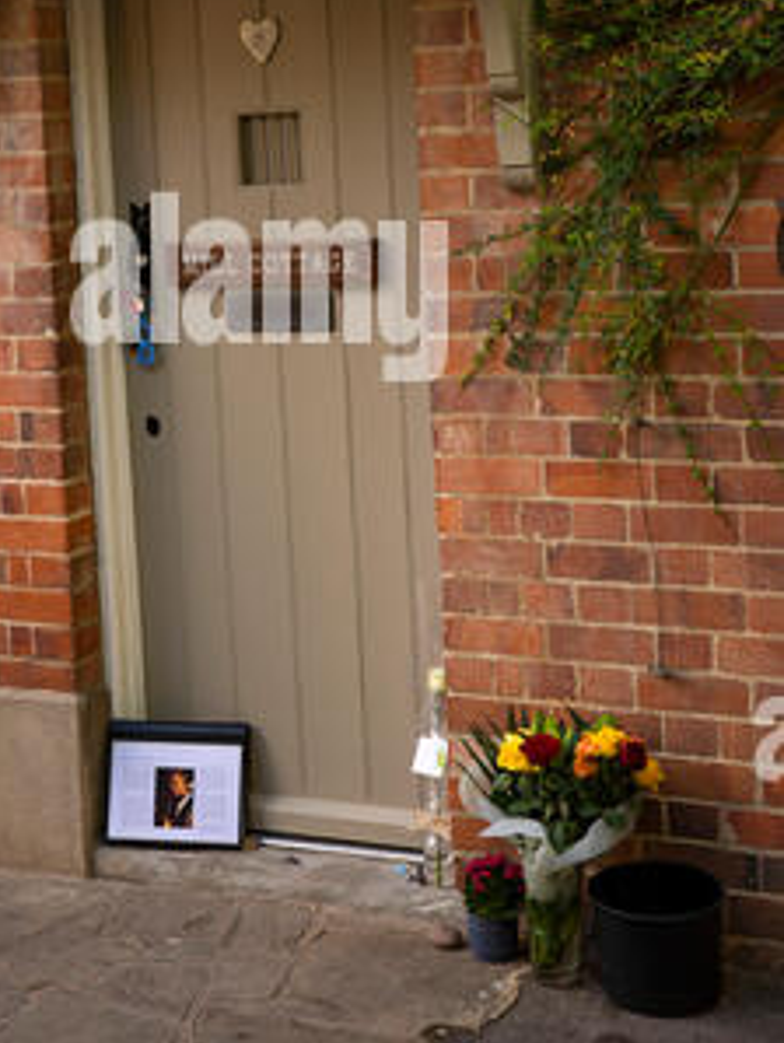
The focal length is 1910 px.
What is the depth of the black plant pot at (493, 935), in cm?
469.9
